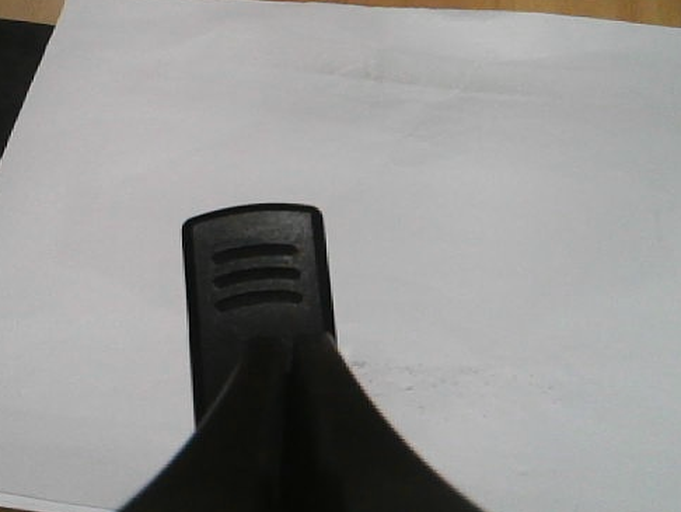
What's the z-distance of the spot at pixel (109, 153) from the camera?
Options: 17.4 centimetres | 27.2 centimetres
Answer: 27.2 centimetres
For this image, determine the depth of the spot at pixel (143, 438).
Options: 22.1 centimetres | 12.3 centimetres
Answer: 22.1 centimetres
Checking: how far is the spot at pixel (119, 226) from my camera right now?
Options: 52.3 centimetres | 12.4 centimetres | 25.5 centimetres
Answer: 25.5 centimetres
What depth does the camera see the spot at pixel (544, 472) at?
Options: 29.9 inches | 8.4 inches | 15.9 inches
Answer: 8.4 inches
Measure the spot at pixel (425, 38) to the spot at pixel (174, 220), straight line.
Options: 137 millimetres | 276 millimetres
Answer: 137 millimetres
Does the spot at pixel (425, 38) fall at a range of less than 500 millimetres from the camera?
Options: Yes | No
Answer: Yes
